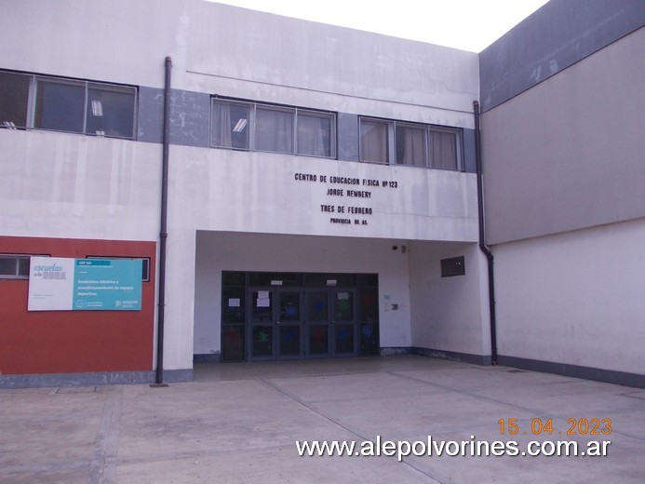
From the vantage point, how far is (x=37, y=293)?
10.4m

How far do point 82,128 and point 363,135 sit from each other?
20.7ft

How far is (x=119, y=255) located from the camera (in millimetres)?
11000

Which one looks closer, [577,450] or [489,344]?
[577,450]

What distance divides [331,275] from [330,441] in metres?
9.49

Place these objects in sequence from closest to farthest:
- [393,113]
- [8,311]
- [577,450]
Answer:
1. [577,450]
2. [8,311]
3. [393,113]

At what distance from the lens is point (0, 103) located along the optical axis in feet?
34.8

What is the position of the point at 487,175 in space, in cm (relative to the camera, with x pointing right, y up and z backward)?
(425, 172, -1427)

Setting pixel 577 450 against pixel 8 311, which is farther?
pixel 8 311

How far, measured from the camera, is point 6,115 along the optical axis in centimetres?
1063

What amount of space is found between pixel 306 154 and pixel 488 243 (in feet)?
17.0

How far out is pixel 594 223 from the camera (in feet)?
36.0

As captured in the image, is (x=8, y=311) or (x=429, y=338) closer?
(x=8, y=311)

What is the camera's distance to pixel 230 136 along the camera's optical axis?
40.2 ft

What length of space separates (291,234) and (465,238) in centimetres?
465

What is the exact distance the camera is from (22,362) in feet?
33.5

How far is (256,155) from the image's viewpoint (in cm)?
1223

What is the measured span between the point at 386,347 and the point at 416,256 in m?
2.87

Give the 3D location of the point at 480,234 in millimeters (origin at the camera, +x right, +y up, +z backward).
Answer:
(4042, 202, -14133)

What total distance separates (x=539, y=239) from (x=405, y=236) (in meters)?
3.06

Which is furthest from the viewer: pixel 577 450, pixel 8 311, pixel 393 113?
pixel 393 113

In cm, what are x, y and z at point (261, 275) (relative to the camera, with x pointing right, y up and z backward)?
(-170, -91, -1529)

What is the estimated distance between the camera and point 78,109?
36.6 feet
